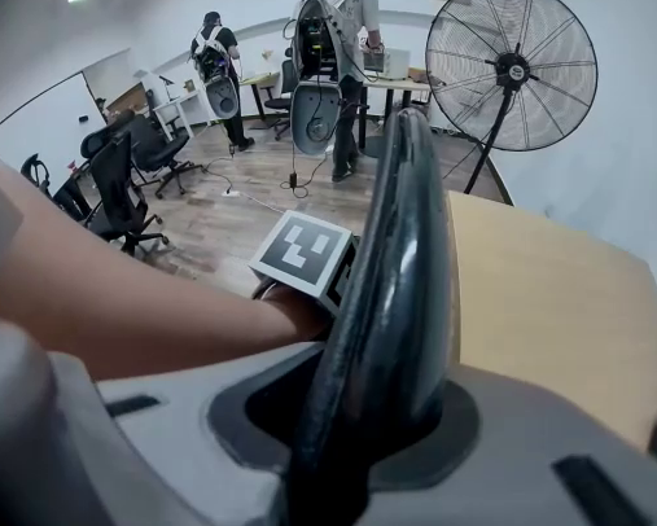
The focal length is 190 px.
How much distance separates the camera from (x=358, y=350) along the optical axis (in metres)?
0.067

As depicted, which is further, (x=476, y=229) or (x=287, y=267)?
(x=476, y=229)

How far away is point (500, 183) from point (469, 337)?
2190 mm

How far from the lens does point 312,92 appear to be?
959 millimetres

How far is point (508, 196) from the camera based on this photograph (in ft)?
4.417

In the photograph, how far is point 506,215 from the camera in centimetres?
35.3

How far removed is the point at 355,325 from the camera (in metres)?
0.068

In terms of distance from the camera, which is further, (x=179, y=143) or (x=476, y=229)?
(x=179, y=143)

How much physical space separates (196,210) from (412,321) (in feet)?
7.082

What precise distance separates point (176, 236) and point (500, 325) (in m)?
2.121

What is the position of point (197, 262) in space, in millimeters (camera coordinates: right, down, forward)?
(-994, 5, 1359)

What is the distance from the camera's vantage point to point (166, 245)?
1498 millimetres

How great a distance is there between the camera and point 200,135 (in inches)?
115.65

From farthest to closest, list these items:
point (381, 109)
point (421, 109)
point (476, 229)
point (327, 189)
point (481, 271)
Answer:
point (381, 109) → point (421, 109) → point (327, 189) → point (476, 229) → point (481, 271)

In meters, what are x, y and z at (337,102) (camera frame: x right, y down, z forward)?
(0.038, -0.976, 0.980)

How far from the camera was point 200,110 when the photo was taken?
2929 mm

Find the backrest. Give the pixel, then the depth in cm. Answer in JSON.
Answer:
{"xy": [404, 242], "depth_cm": 6.4}

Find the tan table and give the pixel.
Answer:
(552,307)

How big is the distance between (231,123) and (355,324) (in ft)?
9.666
